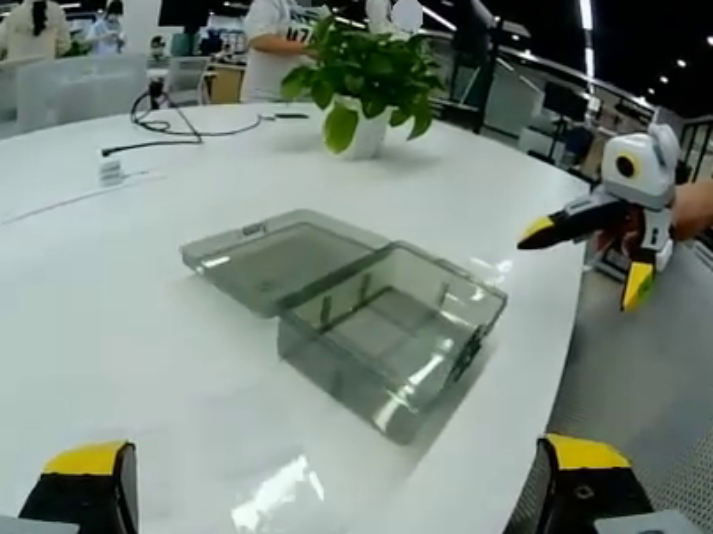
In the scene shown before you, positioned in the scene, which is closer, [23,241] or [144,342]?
[144,342]

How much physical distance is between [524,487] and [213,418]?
0.206m

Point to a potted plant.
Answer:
(360,78)

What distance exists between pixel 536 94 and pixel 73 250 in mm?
6495

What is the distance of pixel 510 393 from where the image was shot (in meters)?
0.272

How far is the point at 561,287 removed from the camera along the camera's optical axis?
463 mm

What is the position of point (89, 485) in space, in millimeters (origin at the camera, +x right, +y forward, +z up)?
(-64, 61, -53)

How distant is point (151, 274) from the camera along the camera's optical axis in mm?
303

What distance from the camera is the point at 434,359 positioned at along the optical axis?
0.288m

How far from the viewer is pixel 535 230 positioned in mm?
368

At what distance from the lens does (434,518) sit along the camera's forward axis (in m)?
0.171

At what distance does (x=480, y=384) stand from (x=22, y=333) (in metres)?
0.369

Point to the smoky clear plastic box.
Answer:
(395, 322)

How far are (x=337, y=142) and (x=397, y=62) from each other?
205 mm

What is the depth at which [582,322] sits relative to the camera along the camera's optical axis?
14.92 inches

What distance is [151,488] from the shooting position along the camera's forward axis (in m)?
0.149

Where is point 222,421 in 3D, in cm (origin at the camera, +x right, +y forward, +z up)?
(-8.0, 20.0, -9.3)

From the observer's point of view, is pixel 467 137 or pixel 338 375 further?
pixel 467 137

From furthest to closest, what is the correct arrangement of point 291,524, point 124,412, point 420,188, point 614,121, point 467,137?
point 614,121 > point 467,137 > point 420,188 > point 124,412 > point 291,524
